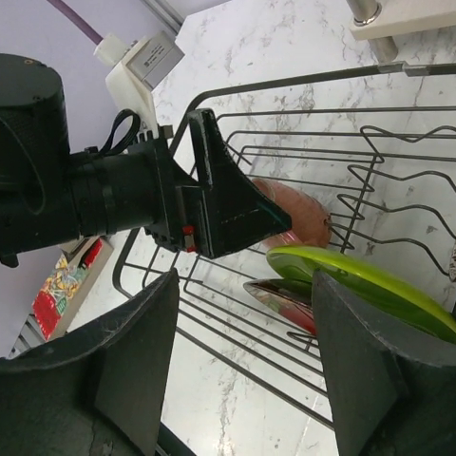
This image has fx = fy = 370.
- Suppose the right side of the image were blacked out. Would the lime-green plate at (383, 290) be hidden?
A: yes
B: no
- A: yes
- To remove the part of the rack at (402, 165) from the shot by discarding one half, left or right, which half goes?
A: left
B: right
- B: right
